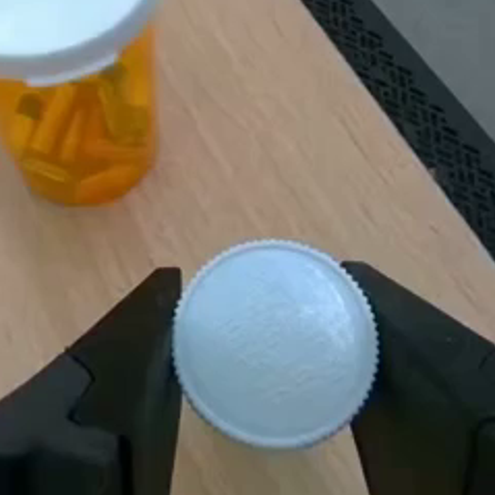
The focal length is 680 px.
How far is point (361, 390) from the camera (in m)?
0.079
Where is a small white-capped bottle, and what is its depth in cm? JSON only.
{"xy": [276, 340], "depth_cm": 8.0}
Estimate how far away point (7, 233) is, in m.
0.162
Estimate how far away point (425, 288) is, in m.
0.154
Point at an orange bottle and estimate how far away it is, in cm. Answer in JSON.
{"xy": [54, 38], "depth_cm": 10.8}
